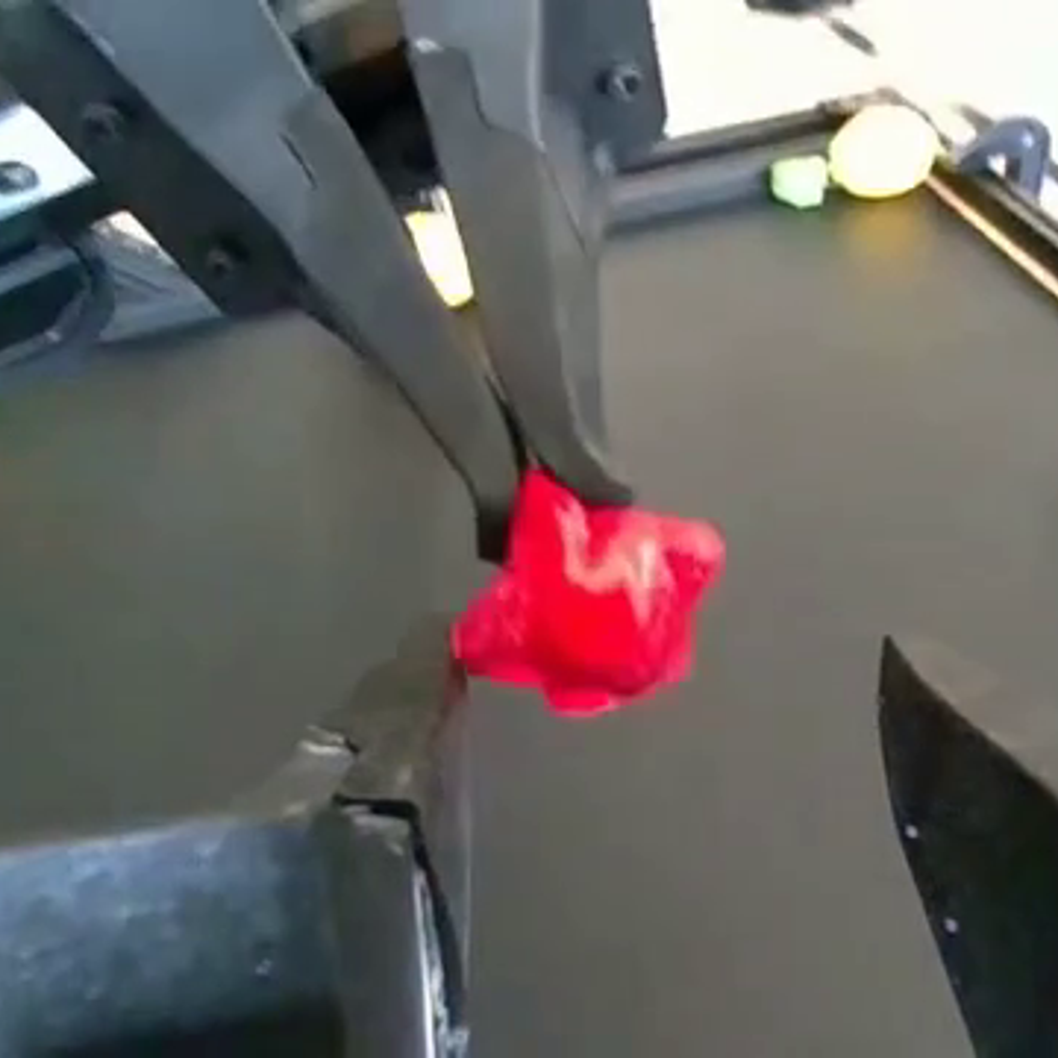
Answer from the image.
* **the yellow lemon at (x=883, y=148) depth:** 62.1 centimeters
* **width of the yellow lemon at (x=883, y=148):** 6.7 centimeters
